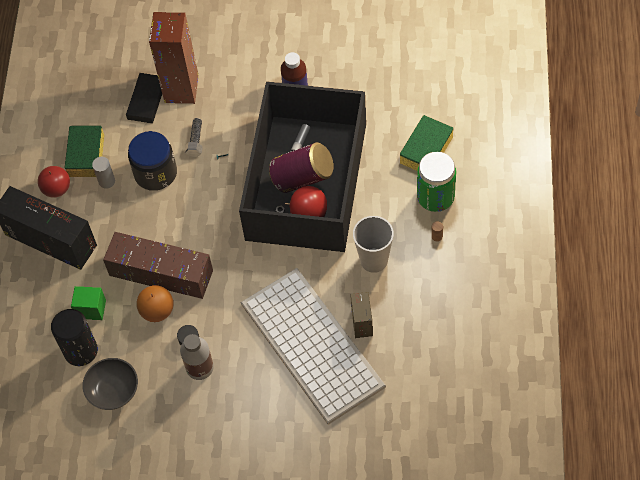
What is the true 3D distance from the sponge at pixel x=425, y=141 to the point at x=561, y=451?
~0.69 meters
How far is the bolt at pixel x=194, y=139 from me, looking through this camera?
~2.94 meters
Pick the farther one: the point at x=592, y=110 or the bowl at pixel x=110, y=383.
The point at x=592, y=110
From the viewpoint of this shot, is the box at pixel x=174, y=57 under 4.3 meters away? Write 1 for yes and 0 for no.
1
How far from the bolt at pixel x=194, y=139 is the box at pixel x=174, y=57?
~0.18 meters
